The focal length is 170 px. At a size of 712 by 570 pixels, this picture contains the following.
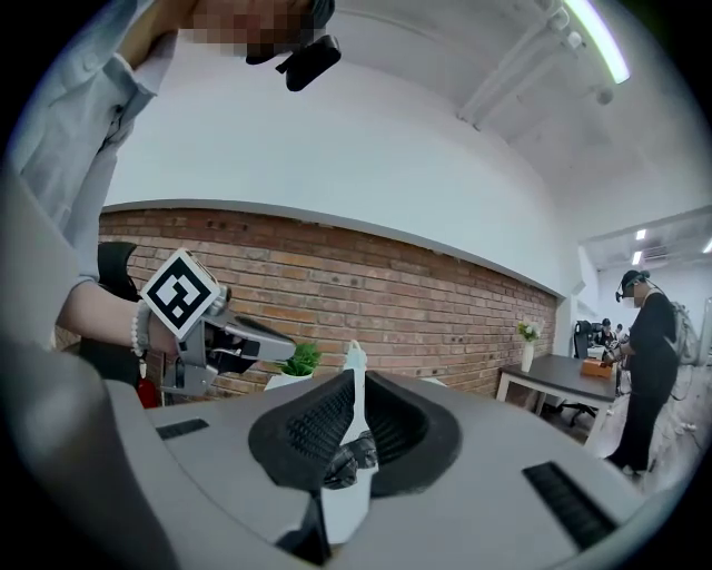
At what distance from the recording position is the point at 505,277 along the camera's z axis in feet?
3.501

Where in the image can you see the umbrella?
(347, 457)

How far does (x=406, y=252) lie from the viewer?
862 mm

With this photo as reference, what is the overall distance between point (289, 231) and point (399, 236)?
0.519 meters

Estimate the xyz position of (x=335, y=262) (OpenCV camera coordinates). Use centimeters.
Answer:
(-10.5, -10.4, 77.0)

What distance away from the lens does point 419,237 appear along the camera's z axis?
29.44 inches

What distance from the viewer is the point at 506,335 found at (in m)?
1.022

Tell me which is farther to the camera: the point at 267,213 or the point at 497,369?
the point at 497,369

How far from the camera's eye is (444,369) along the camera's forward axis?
85.7 cm

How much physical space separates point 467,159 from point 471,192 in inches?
13.19

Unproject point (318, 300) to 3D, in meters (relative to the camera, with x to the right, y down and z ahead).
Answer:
(-0.176, 0.069, 0.737)

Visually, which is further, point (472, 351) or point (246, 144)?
point (472, 351)

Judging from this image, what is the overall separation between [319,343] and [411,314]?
1.542 ft

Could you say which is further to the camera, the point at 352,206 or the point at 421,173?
the point at 421,173

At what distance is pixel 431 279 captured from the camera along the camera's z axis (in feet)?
2.897

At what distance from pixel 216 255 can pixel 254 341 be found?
2.454 ft

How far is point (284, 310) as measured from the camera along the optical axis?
699 mm

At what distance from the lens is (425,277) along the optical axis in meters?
0.877
